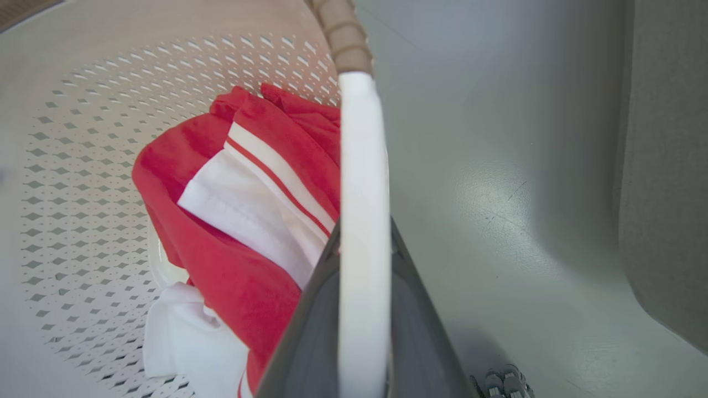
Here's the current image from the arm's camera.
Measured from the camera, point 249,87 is 0.21 meters away.
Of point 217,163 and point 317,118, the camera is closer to point 217,163.
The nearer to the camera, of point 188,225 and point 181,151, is point 188,225.
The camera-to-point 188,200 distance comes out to 0.16 meters.
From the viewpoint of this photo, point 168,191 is 0.17 meters away.
